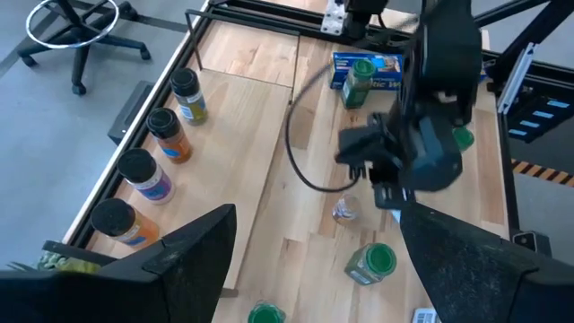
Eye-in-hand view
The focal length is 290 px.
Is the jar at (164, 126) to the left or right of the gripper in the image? left
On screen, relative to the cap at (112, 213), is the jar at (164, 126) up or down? up
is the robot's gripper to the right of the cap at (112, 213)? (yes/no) Yes.
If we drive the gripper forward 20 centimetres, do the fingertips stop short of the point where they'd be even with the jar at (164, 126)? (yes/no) Yes.
